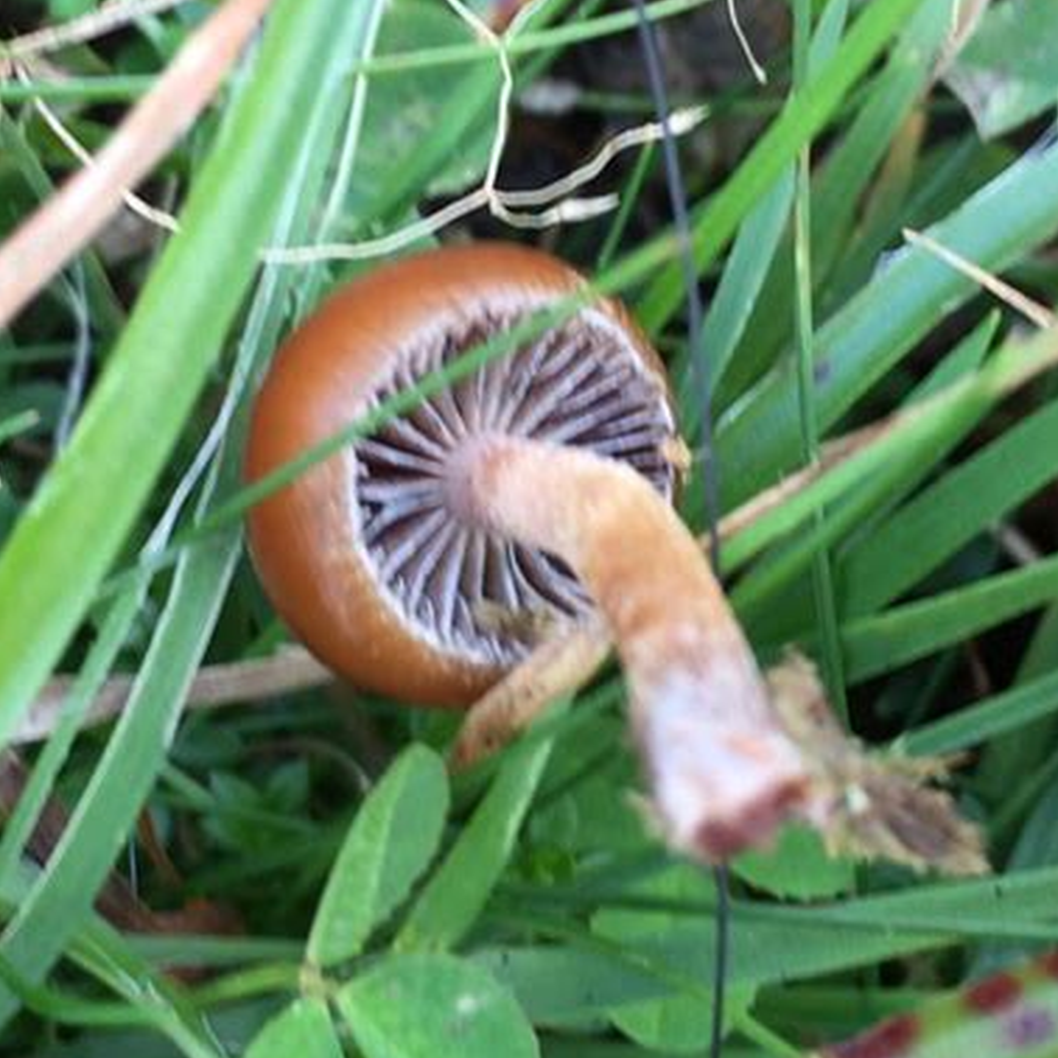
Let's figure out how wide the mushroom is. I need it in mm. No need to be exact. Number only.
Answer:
23
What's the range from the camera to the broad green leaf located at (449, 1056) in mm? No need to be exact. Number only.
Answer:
152
